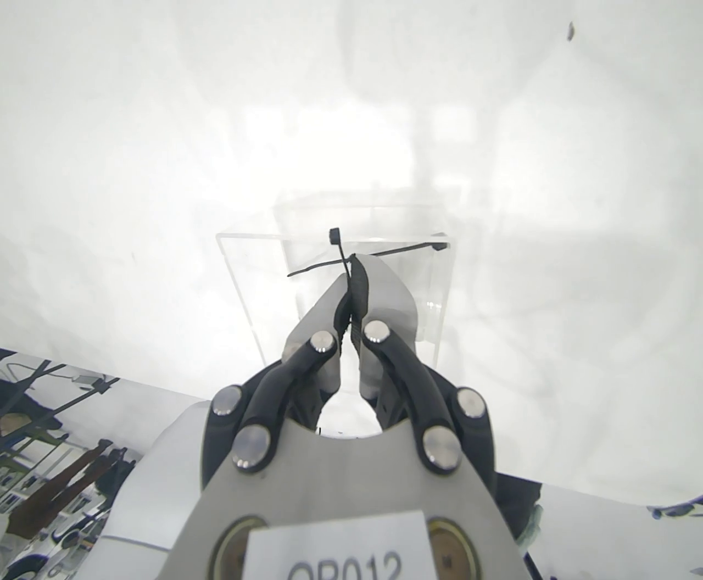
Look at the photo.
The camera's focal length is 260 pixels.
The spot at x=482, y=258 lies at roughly 12.5 cm from the camera.
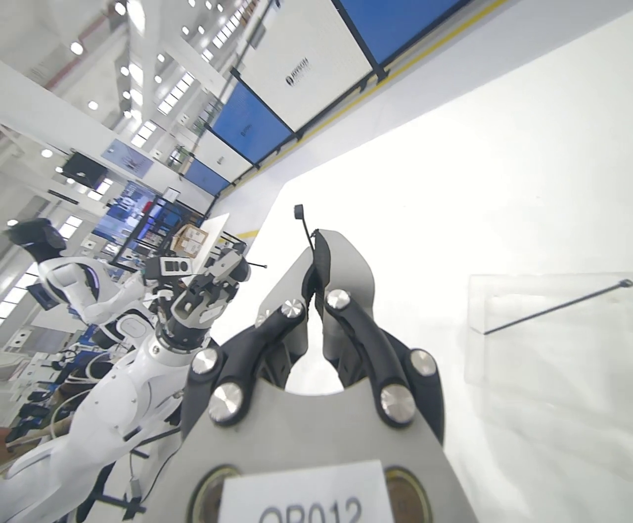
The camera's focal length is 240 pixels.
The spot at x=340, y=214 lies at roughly 48.0 cm from the camera.
